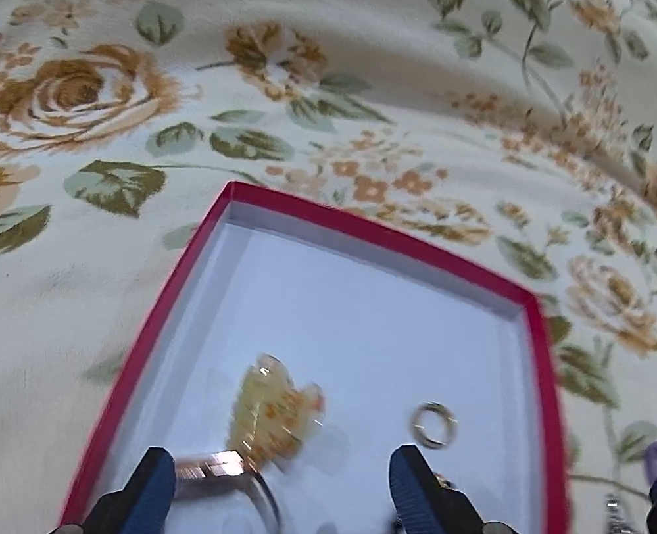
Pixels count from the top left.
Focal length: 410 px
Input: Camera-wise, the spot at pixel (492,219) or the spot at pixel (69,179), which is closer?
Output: the spot at pixel (69,179)
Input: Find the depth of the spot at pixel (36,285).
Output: about 0.213 m
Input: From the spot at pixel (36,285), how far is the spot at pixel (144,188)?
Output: about 0.117 m
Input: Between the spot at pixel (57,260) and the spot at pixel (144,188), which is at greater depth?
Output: the spot at pixel (144,188)
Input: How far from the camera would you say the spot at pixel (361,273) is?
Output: about 0.270 m
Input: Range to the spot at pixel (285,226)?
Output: about 0.268 m
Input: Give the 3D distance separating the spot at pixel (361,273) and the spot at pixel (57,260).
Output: about 0.204 m
